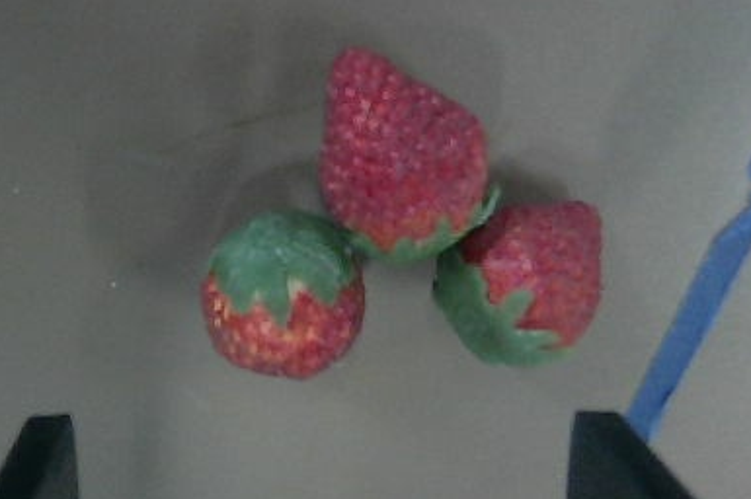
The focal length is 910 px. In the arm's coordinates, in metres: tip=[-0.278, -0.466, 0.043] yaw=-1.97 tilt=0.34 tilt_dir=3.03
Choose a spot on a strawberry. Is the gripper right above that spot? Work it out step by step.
Strawberry: at (281, 291)
Where the gripper would land: (308, 384)
Gap right in the picture ≈ -0.004 m
Gap up in the picture ≈ 0.021 m
Picture right, in the arm's axes = (cos(yaw), sin(yaw)) = (cos(-1.97), sin(-1.97)) = (-0.389, -0.921)
Picture up, in the arm's axes = (-sin(yaw), cos(yaw)) = (0.921, -0.389)
Move = gap right · picture right + gap up · picture up = -0.004 · (-0.389, -0.921) + 0.021 · (0.921, -0.389) = (0.021, -0.004) m
New position = tip + move = (-0.278, -0.466) + (0.021, -0.004) = (-0.257, -0.470) m
Distance to move = √(0.021² + (-0.004)²) = 0.021 m
Lined up (within 0.02 m)? 0.021 ≥ 0.02, so no
